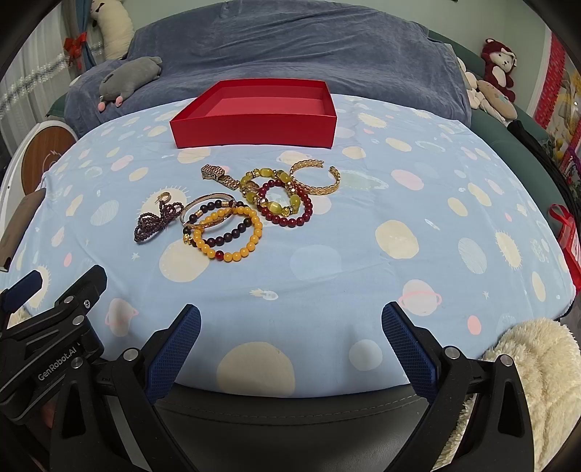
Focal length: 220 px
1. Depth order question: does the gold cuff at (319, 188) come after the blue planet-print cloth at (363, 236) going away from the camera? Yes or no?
yes
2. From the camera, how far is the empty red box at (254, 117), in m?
I'd estimate 0.263 m.
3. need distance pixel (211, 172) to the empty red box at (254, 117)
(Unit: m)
It comes to 0.095 m.
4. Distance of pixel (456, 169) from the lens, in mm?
Pixel (456, 169) sits about 302 mm away.
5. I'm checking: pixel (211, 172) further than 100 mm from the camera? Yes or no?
yes
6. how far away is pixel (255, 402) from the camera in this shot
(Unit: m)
Pixel (255, 402) sits about 0.123 m away.
